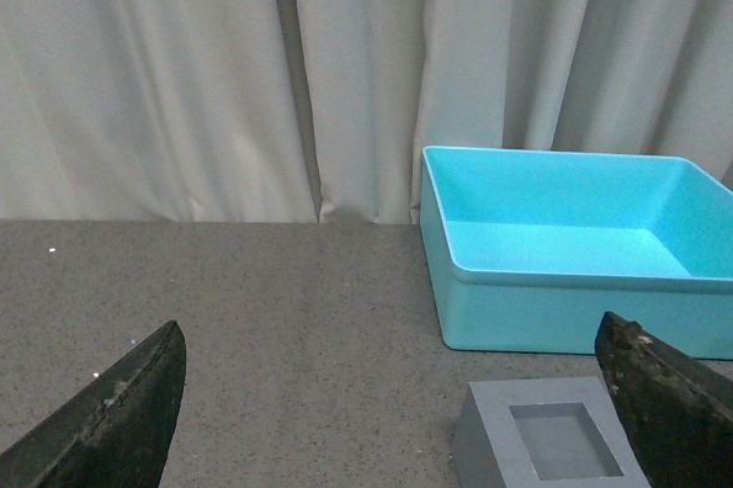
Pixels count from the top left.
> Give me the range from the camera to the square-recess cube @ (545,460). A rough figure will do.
292 millimeters or so.
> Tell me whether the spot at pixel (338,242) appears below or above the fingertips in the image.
In the image, the spot at pixel (338,242) is above the fingertips.
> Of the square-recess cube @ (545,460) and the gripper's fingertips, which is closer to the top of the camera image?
The gripper's fingertips are nearer the top of the camera image than the square-recess cube @ (545,460).
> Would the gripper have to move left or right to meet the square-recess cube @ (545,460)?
I'd say right.
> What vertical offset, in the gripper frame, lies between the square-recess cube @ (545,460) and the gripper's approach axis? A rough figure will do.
Around 192 millimeters down, I think.
